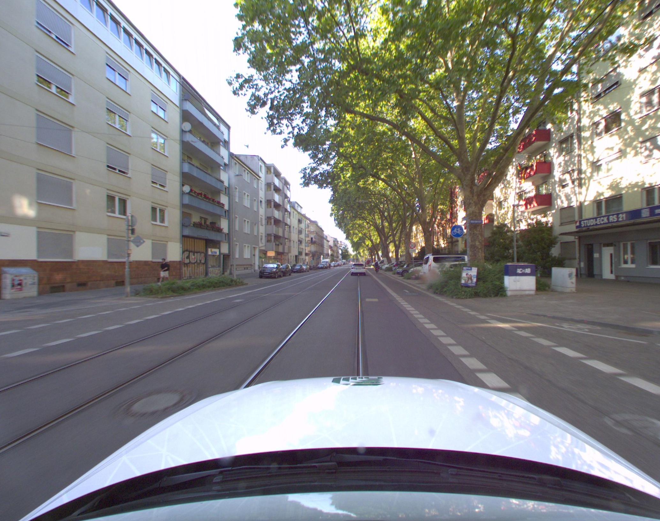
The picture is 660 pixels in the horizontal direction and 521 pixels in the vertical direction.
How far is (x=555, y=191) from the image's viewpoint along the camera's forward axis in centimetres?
2504

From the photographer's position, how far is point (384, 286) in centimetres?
1914

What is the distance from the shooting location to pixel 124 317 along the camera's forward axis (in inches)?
375

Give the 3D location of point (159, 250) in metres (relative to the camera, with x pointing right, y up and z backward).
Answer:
(-12.89, 0.78, -24.71)

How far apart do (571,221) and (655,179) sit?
736cm

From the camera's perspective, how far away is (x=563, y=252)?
2437 cm

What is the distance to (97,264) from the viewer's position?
19.0 metres

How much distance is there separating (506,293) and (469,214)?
5.14m

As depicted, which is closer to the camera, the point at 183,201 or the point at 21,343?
the point at 21,343

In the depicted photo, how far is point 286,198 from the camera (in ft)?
219

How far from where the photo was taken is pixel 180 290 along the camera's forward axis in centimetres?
1680

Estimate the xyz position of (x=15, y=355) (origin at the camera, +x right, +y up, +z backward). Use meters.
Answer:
(-5.46, -1.64, -5.89)

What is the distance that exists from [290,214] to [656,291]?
189 ft

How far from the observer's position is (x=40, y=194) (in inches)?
630

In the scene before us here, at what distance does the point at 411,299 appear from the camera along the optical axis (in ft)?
40.7

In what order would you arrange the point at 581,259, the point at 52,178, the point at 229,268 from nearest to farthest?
1. the point at 52,178
2. the point at 581,259
3. the point at 229,268

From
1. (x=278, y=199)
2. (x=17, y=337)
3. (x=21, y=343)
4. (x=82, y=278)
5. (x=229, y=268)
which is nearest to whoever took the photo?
(x=21, y=343)

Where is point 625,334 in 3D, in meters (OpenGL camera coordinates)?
(6.40, -1.57, -6.21)

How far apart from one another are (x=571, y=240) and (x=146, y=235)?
32.3 metres

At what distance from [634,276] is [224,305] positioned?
23.2 m

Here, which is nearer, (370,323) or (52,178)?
(370,323)

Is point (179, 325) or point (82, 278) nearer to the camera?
point (179, 325)

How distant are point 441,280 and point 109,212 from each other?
806 inches
